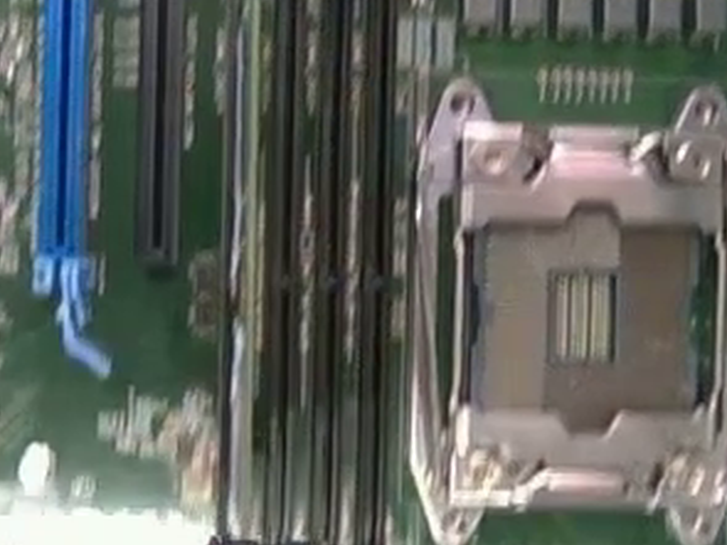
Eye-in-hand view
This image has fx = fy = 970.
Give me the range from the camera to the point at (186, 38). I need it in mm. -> about 210mm
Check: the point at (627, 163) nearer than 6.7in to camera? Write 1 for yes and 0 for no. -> 0
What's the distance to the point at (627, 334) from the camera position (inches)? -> about 9.0in
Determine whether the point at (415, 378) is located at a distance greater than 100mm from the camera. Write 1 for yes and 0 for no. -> 1
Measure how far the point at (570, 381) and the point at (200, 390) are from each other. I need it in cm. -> about 8.2cm
